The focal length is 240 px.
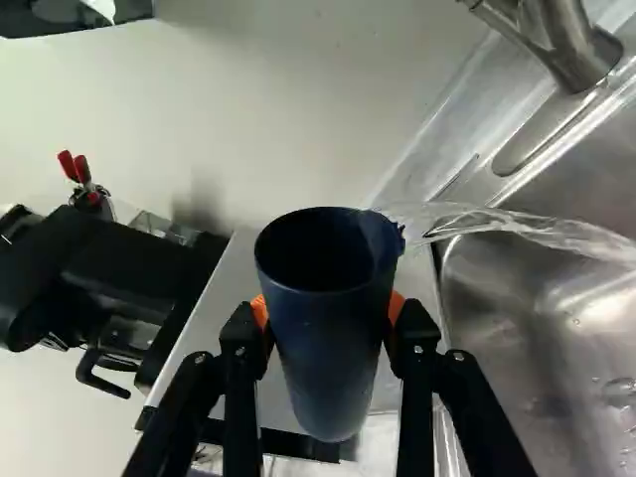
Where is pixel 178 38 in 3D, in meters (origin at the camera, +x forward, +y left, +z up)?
(0.348, 0.223, 0.314)

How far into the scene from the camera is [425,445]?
0.271 feet

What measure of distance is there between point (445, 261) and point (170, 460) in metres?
0.37

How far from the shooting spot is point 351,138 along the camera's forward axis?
42.8 cm

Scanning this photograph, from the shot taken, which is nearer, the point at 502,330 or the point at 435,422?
the point at 435,422

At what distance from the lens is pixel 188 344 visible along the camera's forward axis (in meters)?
0.36

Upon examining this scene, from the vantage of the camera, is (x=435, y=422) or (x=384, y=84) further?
(x=384, y=84)

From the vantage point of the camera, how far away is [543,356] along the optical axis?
0.33m

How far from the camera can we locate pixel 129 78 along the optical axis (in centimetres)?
39.7

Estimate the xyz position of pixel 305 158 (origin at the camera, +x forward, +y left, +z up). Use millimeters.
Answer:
(468, 42, 175)

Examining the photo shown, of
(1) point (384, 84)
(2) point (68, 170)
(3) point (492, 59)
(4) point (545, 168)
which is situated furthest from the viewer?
(2) point (68, 170)

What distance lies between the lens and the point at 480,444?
0.286 feet

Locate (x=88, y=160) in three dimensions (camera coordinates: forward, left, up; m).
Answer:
(0.540, 0.555, 0.202)

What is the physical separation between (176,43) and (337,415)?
1.705 feet

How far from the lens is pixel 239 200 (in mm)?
567

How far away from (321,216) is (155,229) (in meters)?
0.51

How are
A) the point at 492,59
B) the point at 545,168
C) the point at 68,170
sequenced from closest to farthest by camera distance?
the point at 545,168 < the point at 492,59 < the point at 68,170

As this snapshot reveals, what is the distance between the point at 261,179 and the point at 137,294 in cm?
31.4

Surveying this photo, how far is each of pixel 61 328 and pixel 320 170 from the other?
1.862ft

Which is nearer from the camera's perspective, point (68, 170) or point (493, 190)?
point (493, 190)

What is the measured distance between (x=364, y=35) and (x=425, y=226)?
0.28 meters

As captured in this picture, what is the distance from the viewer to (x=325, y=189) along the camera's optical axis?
0.52m

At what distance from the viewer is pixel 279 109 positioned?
0.41m
